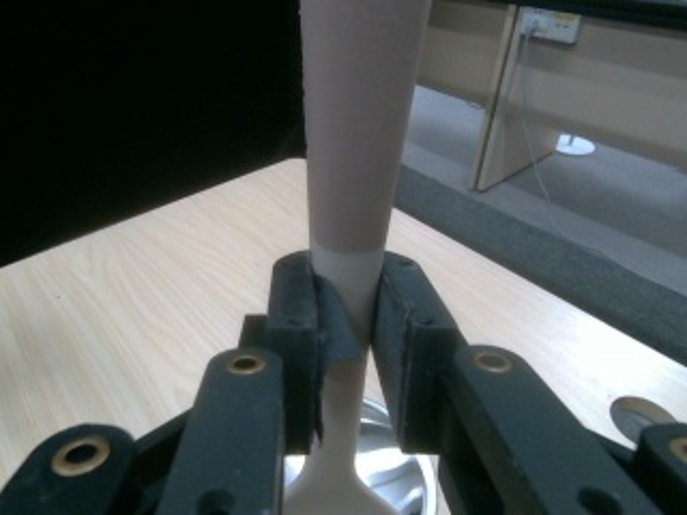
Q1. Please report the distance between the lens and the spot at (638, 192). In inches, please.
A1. 74.2 in.

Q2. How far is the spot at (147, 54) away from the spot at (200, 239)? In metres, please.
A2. 0.376 m.

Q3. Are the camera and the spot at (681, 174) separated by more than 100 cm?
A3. Yes.

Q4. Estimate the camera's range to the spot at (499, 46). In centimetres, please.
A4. 155.4 cm.

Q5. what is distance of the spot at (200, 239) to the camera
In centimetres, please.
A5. 54.9 cm.

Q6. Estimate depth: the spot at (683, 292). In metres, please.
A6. 1.441 m.

